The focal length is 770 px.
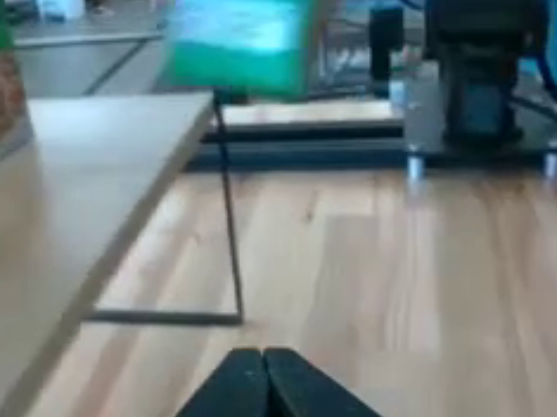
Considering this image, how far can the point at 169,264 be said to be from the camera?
0.556 meters

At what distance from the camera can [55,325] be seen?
22.0cm

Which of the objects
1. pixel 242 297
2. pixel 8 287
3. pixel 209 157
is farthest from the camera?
pixel 209 157

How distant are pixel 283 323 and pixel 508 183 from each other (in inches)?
10.18

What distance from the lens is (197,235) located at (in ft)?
1.948

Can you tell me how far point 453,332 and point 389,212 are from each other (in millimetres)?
165

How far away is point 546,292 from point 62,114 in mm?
308

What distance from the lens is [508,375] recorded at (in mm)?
416

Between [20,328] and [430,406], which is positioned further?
[430,406]

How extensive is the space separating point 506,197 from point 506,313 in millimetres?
168

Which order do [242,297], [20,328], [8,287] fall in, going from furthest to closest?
[242,297]
[8,287]
[20,328]

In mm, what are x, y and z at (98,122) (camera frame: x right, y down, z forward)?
(-92, -44, 386)

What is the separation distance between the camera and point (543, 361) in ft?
1.395

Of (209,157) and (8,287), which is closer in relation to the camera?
(8,287)

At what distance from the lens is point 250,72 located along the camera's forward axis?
251 mm

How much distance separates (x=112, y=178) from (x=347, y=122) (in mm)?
462

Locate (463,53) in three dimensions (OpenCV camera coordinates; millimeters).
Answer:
(146, -124, 641)

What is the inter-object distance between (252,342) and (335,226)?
15.8cm

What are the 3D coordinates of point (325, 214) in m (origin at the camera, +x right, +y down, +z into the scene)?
(0.036, 0.005, 0.612)

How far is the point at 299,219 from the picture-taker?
0.607 meters

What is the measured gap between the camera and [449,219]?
0.588 meters

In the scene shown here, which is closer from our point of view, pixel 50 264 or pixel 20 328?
pixel 20 328

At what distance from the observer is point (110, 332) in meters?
0.479
